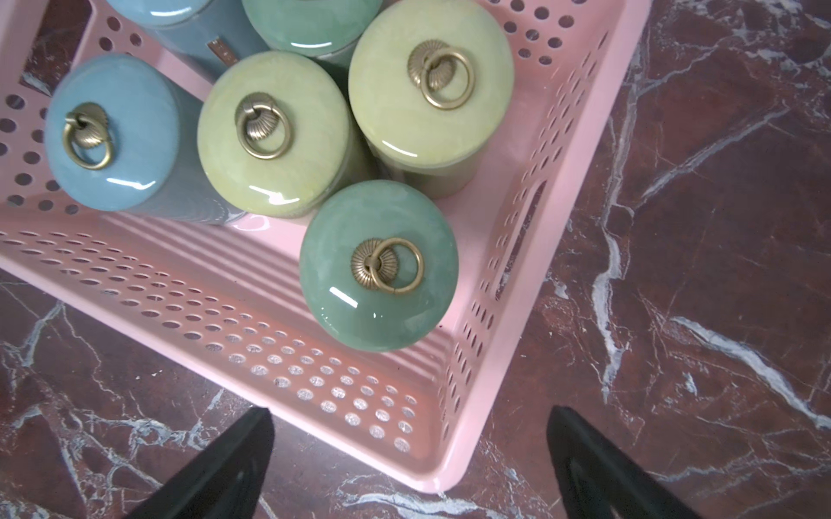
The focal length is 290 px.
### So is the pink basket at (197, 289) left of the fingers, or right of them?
That's left.

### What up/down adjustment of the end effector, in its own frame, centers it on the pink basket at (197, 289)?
It's 3.4 centimeters down.

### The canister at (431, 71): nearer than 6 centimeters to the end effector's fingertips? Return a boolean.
False

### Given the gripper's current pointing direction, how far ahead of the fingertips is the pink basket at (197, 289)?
Close to 12.6 centimeters.

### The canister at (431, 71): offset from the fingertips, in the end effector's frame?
The gripper should go 0.9 centimeters right, 9.8 centimeters up and 8.8 centimeters forward.

